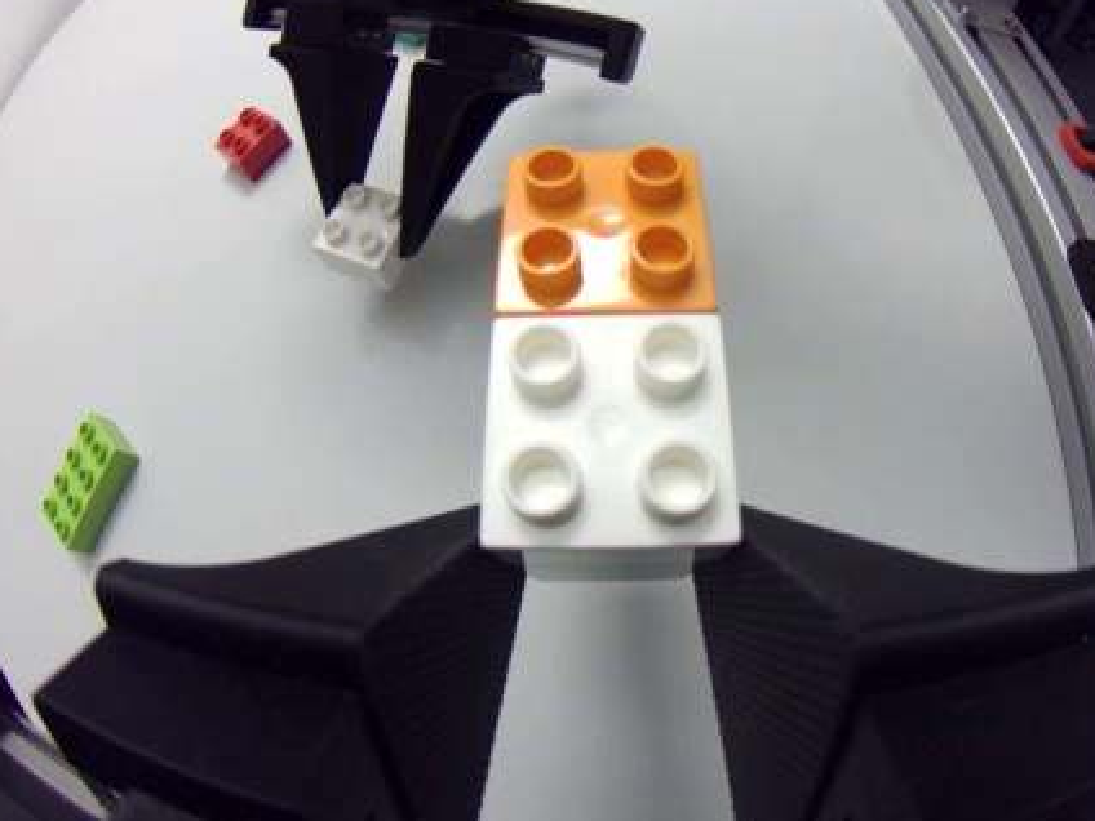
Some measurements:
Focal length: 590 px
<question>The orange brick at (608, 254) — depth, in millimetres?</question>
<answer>85 millimetres</answer>
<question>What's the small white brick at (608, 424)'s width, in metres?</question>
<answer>0.030 metres</answer>
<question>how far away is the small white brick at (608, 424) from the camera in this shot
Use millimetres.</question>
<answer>72 millimetres</answer>
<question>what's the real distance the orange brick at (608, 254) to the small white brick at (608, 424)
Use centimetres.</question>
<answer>2.7 centimetres</answer>
